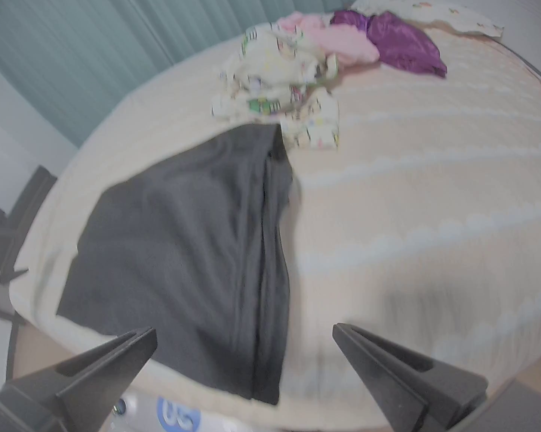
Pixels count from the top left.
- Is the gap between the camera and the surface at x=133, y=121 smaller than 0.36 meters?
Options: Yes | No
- No
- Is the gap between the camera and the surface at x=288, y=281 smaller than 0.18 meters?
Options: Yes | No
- Yes
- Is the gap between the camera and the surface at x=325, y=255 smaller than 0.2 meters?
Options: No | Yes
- Yes
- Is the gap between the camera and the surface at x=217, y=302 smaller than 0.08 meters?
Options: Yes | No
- No
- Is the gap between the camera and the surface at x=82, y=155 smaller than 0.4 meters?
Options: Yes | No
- No
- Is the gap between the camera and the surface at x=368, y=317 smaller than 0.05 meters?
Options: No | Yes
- No
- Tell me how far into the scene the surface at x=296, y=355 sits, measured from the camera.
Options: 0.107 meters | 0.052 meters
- 0.107 meters
